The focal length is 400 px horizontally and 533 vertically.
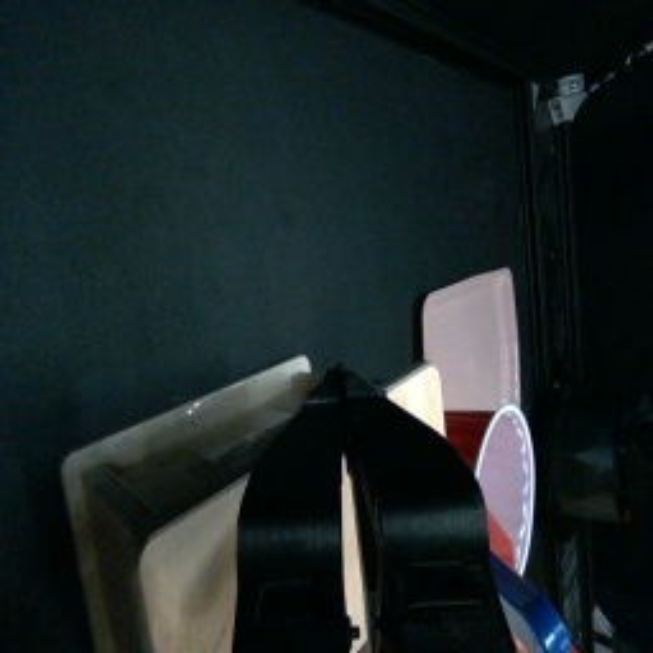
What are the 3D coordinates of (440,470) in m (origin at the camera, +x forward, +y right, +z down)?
(0.081, 0.023, 0.022)

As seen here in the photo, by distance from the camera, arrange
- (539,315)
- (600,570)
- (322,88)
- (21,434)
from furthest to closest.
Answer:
(600,570)
(539,315)
(322,88)
(21,434)

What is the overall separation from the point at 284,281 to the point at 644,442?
53.0 cm

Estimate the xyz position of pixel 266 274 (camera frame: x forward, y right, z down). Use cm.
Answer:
(24.5, -3.7, -2.5)

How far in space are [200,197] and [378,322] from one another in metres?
0.16

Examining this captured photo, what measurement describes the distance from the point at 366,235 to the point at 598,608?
0.72m

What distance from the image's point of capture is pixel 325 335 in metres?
0.28

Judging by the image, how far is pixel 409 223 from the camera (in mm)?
342

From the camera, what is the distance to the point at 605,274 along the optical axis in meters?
0.62

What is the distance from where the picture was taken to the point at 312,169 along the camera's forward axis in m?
0.27

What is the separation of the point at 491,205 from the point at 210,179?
1.100ft

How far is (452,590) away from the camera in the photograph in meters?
0.07

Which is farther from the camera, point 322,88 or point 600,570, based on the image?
point 600,570

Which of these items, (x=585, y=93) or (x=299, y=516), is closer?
(x=299, y=516)

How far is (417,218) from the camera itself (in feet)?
1.15

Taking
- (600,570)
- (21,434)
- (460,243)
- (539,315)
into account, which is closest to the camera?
(21,434)

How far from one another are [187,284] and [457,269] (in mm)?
277

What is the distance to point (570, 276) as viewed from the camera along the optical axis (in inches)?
24.09

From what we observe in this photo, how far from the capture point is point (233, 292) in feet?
0.76

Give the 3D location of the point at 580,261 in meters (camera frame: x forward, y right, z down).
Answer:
(0.642, 0.413, -0.082)

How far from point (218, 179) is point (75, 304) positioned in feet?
0.29

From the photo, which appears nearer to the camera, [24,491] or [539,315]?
[24,491]

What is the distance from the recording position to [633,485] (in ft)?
1.65
